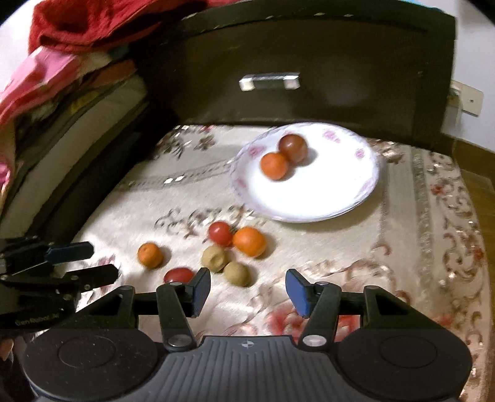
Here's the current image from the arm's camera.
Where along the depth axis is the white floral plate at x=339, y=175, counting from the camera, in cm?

About 26.9 cm

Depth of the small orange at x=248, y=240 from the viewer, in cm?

About 22.2 cm

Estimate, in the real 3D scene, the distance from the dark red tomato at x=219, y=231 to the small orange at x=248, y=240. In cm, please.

About 3.7 cm

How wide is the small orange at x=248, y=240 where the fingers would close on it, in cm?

About 3.3 cm

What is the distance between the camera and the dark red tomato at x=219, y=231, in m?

About 0.240 m

